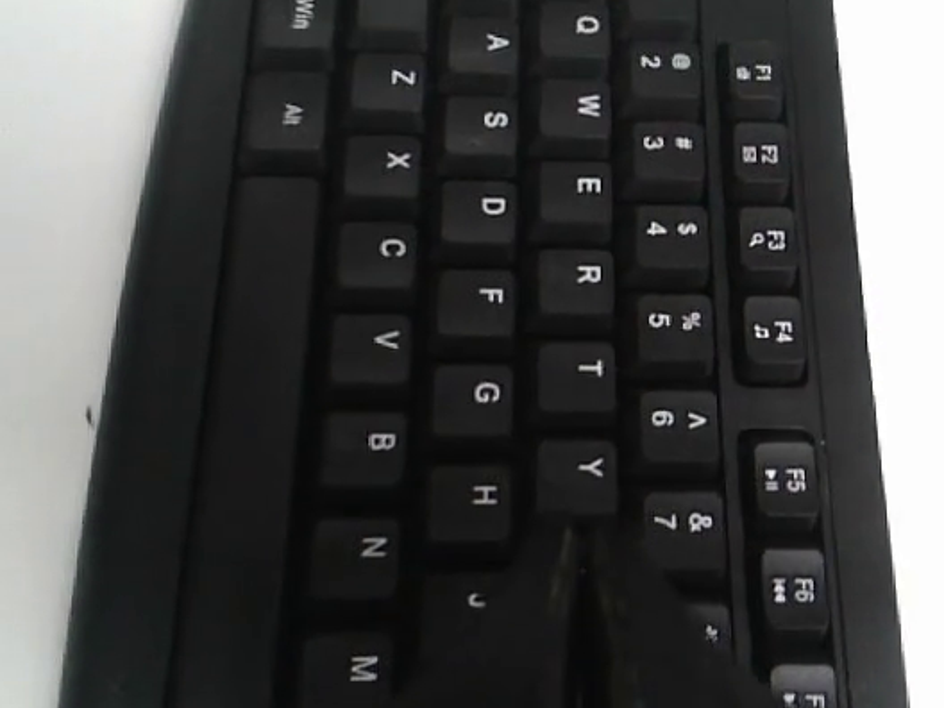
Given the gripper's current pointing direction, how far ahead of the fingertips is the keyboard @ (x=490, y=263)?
Approximately 7 centimetres.
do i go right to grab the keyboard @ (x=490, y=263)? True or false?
False.
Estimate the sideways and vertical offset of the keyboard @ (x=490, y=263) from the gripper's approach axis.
2 centimetres left, 4 centimetres up.
